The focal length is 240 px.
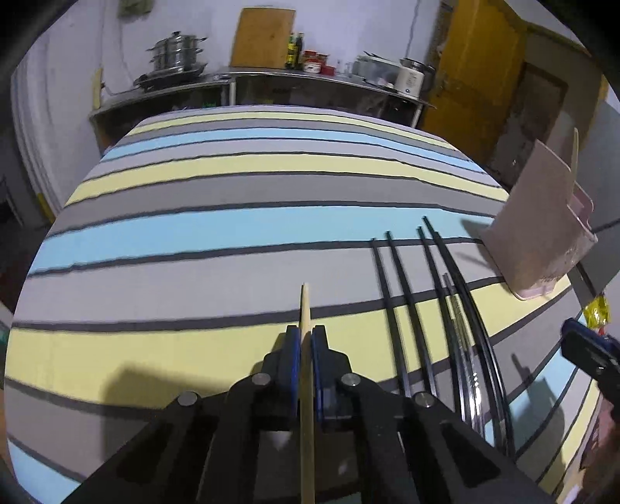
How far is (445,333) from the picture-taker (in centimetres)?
14.3

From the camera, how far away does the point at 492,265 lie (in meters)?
0.197

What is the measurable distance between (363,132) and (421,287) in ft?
1.074

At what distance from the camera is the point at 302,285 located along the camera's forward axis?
150 mm

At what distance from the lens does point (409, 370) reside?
12.4 cm

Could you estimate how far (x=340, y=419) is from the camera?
0.063m

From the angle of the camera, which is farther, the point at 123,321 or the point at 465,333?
the point at 465,333

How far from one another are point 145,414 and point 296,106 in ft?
1.792

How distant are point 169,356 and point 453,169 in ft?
1.606

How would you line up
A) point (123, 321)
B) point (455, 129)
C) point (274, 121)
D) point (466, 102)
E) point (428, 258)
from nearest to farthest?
point (123, 321) < point (428, 258) < point (274, 121) < point (466, 102) < point (455, 129)

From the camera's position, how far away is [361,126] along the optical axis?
1.267 ft

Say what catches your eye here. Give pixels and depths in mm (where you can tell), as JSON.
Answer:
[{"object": "yellow door", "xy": [477, 78]}, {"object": "steel counter", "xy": [271, 71], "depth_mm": 837}, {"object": "striped table", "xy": [233, 233], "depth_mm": 169}, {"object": "pale wooden chopstick", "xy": [305, 306], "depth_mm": 139}]

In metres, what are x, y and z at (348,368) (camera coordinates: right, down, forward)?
(0.016, 0.037, 0.085)

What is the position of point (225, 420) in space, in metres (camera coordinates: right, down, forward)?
(-0.024, 0.044, 0.057)

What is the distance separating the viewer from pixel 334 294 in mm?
150

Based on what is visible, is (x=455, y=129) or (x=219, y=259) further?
(x=455, y=129)

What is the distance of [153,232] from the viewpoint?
15.9 cm

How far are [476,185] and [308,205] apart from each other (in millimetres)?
354
